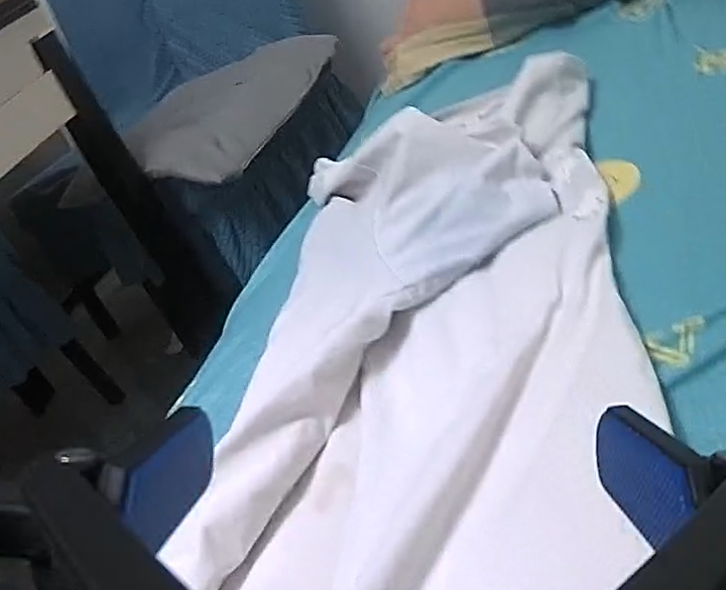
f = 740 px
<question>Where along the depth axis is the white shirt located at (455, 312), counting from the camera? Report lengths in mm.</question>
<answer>Approximately 471 millimeters.</answer>
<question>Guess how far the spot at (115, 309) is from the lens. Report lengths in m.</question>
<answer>1.84 meters.</answer>
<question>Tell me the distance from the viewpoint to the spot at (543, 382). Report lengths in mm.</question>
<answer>Looks like 390 millimeters.</answer>
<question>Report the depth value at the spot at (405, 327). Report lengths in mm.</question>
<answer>It's about 483 millimeters away.</answer>
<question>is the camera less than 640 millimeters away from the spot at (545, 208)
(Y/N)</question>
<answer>Y.</answer>
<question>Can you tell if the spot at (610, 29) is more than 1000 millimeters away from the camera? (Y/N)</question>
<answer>N.</answer>
